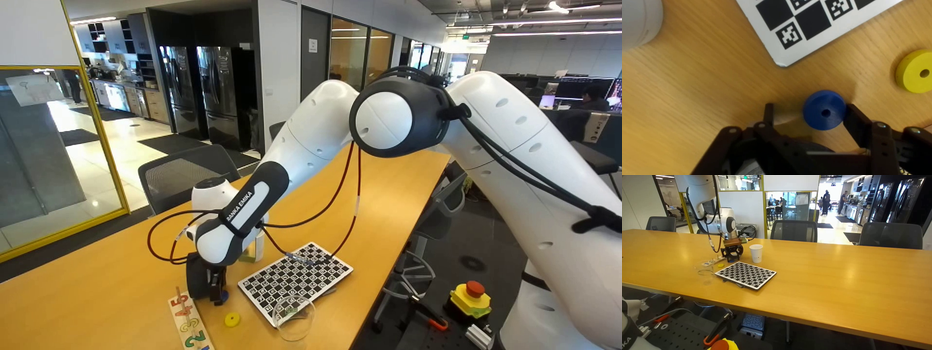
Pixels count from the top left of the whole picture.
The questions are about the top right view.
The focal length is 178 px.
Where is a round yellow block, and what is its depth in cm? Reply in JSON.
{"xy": [916, 73], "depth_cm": 14.4}
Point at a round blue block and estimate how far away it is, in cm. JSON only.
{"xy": [825, 110], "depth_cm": 16.2}
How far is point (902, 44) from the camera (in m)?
0.144
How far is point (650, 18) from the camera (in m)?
0.118
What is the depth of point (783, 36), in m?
0.136
